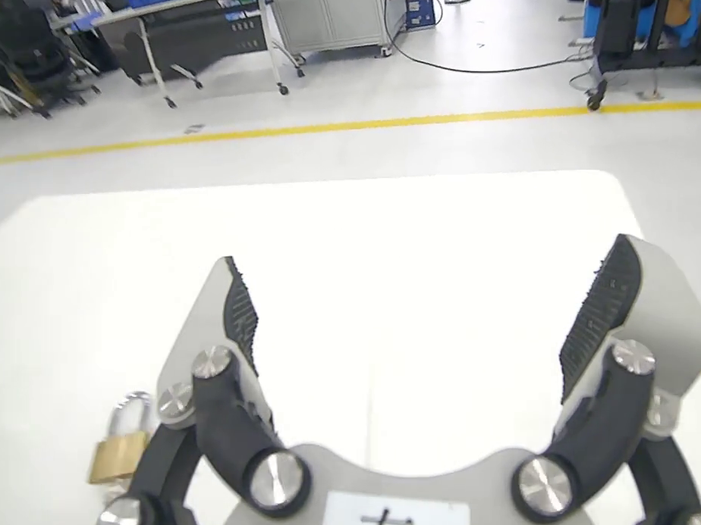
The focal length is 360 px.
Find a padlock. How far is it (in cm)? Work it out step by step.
Position in the image: (117, 455)
Edge pixels: (105, 482), (145, 392)
Size in the image = sqrt((145 - 105)**2 + (482 - 392)**2) = 98 px
Real size ~ 7.7 cm
Depth = focal length * real size / size in the image = 360 * 7.7 / 98 = 28.3 cm
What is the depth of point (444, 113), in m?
2.216
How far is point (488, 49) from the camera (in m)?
2.927
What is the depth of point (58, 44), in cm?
339.6
